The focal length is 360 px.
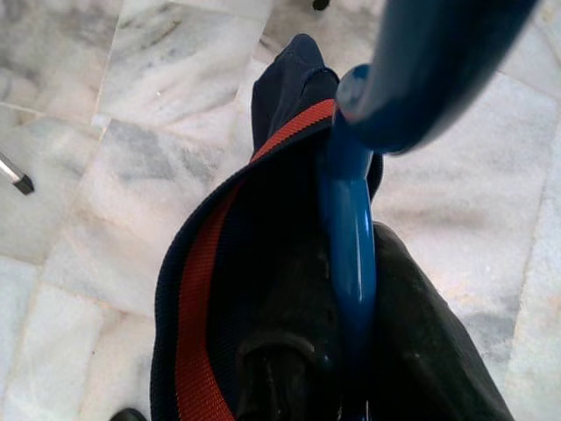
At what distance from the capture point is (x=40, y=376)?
0.656 metres

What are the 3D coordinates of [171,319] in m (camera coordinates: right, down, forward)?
(-0.027, 0.028, 0.088)

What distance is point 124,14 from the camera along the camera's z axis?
84.7 cm

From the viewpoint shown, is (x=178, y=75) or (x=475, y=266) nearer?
(x=475, y=266)

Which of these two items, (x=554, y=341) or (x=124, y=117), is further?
(x=124, y=117)

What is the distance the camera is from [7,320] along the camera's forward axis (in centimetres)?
68.5

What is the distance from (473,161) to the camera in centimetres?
70.7

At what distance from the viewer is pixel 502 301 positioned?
2.120 feet

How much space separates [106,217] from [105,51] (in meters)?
0.404

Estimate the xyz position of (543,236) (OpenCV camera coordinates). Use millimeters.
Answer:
(499, 56, 669)

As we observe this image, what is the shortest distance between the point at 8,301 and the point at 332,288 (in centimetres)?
85.1

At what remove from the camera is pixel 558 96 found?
72.8 cm

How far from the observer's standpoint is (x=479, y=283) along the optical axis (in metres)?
0.655

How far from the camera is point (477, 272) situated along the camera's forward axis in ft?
2.164

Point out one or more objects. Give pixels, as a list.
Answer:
- blue hanger (350, 228)
- dark garment (255, 264)

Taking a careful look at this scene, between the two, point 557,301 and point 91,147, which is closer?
point 557,301

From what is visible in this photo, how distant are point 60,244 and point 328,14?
762 mm

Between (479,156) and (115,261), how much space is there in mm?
756
